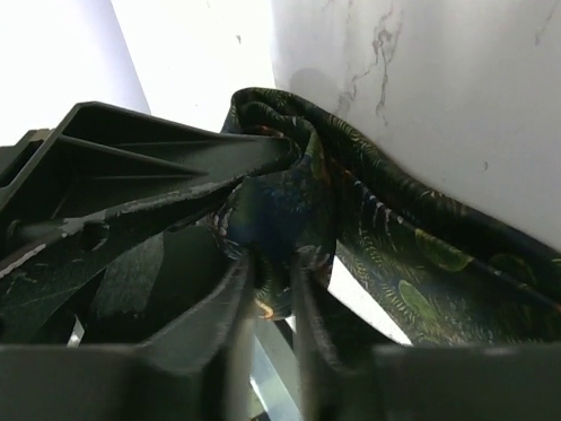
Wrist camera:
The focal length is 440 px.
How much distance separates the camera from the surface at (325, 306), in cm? 9.9 centimetres
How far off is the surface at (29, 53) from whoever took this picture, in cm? 67.2 centimetres
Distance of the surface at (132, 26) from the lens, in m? 0.538 metres
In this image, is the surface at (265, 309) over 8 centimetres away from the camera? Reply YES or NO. YES
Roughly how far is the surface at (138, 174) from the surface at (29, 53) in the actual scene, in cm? 66.3 centimetres
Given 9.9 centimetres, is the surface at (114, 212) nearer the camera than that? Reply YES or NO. NO
